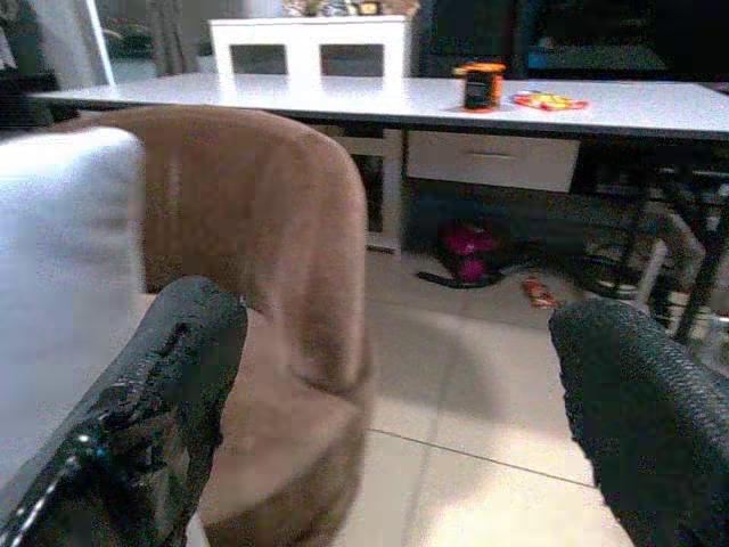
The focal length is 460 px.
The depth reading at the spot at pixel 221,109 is 36.6 inches.
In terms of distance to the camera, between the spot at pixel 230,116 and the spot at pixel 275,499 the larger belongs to the spot at pixel 230,116.
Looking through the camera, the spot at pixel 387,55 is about 57.1 inches away.
